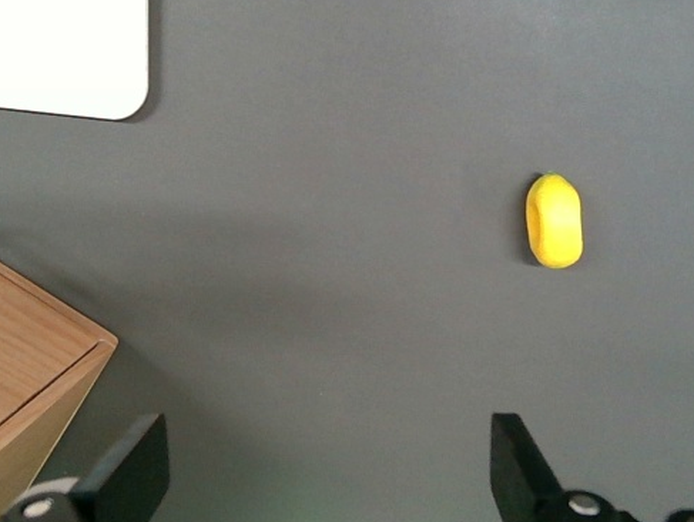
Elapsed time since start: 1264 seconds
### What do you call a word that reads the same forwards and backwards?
A word that reads the same in both directions is called a palindrome.

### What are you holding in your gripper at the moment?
Nothing

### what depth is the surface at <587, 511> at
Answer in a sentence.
The surface at <587, 511> sits about 9.2 centimeters away.

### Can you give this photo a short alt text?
A robot gripper's view of a grey surface with a small yellow object, a wooden item and a white item with a rounded corner.

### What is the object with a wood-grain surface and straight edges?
A wooden box or block

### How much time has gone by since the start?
1264 seconds have gone by since the start.

